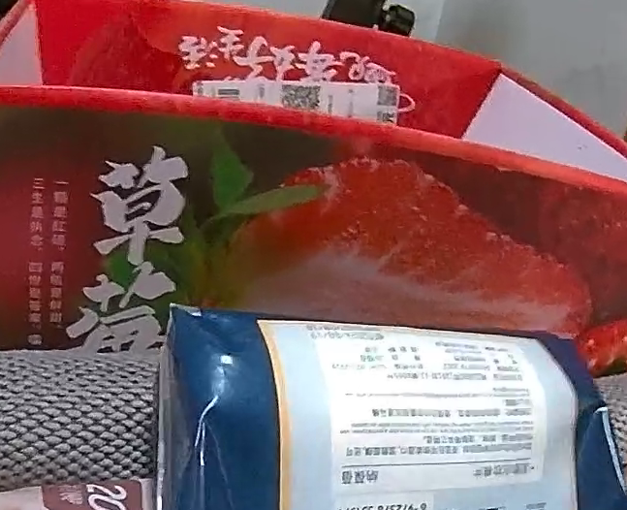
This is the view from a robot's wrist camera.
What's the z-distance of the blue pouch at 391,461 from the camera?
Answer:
16.8 cm.
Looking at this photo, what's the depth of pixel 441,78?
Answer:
47.0 cm.
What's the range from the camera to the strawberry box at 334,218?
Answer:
24.3 cm.
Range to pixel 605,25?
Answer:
81.3 cm.
